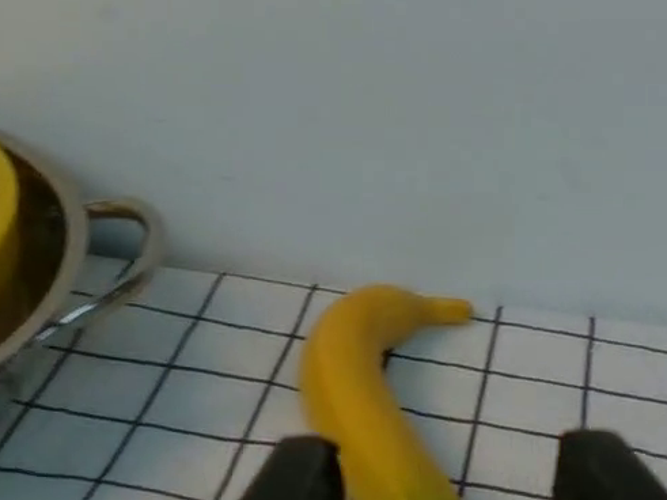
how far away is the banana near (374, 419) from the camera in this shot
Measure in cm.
49.3 cm
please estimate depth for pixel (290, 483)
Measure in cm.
10.4 cm
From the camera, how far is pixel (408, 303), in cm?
59.0 cm
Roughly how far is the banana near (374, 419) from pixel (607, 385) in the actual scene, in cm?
13.7 cm
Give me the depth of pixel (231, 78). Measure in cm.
58.2 cm
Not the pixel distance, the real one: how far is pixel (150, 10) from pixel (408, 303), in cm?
18.3 cm
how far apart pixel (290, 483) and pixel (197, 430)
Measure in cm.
44.3 cm
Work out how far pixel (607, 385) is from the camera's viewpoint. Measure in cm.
57.2 cm
